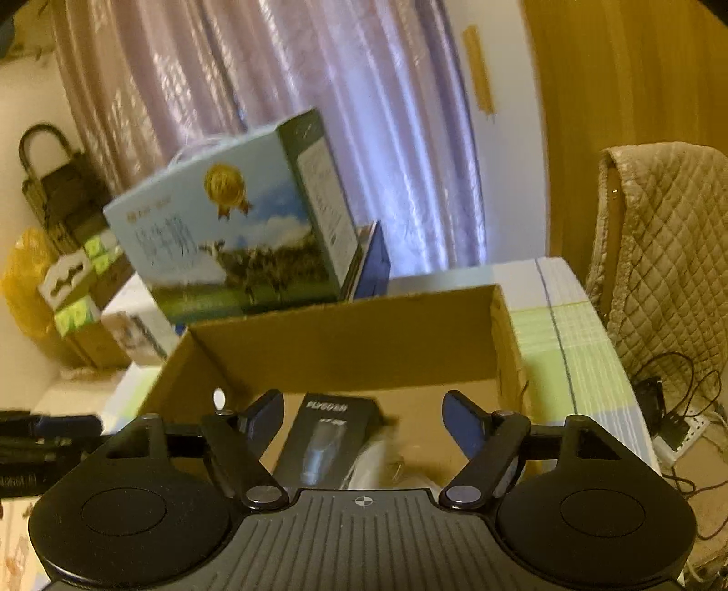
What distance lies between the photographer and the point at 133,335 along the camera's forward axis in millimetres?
483

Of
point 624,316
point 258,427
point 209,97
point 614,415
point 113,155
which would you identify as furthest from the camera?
point 113,155

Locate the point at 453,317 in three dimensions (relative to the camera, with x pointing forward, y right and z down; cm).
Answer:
(29.7, 7.9, 0.2)

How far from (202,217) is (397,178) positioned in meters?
1.058

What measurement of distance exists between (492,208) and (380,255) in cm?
66.8

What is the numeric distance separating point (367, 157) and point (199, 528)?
133.0cm

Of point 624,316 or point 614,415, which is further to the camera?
point 624,316

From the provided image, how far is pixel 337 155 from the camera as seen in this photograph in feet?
4.013

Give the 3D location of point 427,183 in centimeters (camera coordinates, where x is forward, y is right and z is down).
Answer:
(121.9, 23.7, -50.2)

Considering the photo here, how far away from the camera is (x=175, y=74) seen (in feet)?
3.273

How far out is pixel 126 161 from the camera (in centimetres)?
129.1

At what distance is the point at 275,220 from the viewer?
30.5cm

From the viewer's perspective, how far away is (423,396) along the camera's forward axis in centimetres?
36.0

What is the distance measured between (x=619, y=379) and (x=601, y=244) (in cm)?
23.5

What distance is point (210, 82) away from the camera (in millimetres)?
1023

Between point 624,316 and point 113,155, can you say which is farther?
point 113,155

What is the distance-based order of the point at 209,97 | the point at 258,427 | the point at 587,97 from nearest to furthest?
the point at 258,427 < the point at 587,97 < the point at 209,97

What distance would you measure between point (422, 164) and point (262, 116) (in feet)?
2.156

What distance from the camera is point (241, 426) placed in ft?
0.304

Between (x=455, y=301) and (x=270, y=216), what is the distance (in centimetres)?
18.6

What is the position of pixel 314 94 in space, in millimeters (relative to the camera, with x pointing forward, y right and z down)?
(1071, -189, -826)

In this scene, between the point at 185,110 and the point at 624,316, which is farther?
the point at 185,110

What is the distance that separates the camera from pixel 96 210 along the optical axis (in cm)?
139.6
